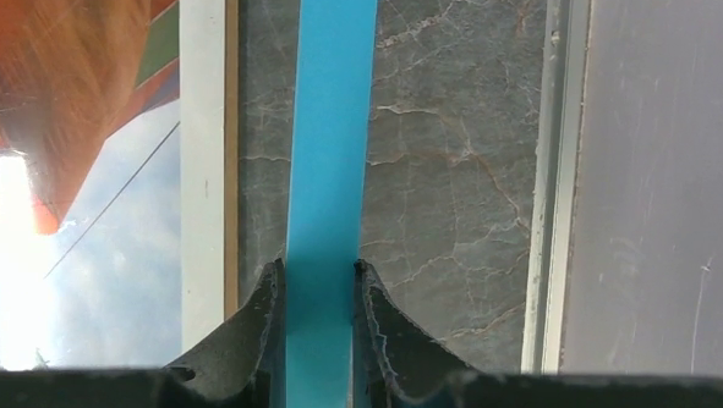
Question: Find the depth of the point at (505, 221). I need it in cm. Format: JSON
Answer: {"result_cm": 22.2}

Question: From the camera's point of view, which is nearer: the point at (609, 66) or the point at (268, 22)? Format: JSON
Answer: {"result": "point at (268, 22)"}

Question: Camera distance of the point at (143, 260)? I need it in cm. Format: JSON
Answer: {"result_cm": 19.3}

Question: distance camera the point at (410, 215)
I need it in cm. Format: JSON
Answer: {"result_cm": 21.4}

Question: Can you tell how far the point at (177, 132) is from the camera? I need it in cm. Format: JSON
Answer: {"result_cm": 19.0}

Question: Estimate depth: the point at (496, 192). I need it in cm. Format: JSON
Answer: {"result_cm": 22.0}

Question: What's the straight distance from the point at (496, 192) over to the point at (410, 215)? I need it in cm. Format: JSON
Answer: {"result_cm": 3.7}

